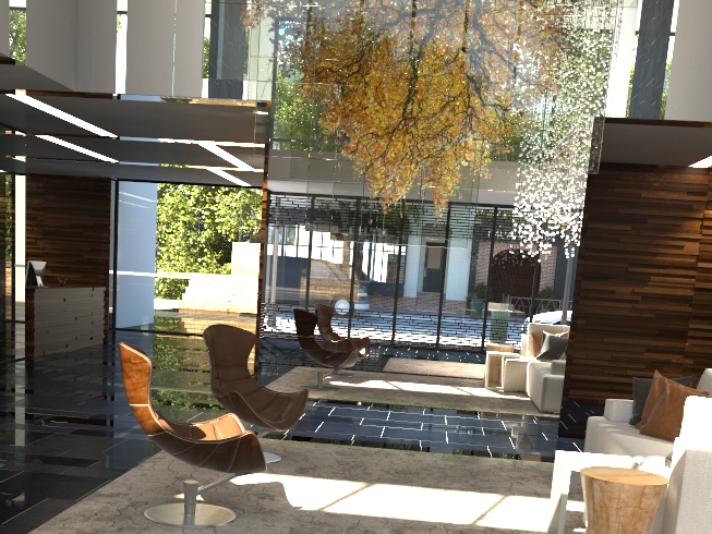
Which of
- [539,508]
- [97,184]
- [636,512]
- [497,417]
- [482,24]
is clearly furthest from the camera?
[97,184]

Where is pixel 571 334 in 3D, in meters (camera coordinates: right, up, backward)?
(2.58, -0.81, -11.41)

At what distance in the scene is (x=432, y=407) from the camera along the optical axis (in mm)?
8626

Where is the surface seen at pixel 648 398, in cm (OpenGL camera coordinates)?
(199, -89, -643)

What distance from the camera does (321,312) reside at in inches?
344

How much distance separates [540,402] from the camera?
8.55m

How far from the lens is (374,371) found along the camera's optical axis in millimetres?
8680

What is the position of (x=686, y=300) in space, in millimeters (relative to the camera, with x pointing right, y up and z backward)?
(3876, -412, -11316)

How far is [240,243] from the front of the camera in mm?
18053

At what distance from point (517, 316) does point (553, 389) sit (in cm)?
74

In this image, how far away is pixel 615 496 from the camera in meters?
4.08

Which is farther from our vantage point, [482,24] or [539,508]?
[482,24]

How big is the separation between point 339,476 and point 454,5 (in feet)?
12.4

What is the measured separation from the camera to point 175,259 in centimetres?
1816

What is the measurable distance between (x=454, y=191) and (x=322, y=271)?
5.26 ft

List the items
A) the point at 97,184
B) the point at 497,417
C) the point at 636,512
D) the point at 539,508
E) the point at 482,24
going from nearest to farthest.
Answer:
the point at 636,512
the point at 539,508
the point at 482,24
the point at 497,417
the point at 97,184

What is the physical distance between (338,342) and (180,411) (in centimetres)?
159

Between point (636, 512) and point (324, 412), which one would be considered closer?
point (636, 512)

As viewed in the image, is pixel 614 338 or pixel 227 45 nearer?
pixel 227 45

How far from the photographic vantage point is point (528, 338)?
28.1 ft

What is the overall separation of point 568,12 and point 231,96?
297 centimetres

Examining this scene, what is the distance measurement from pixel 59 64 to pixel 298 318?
2.99 m

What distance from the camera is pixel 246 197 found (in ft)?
59.2
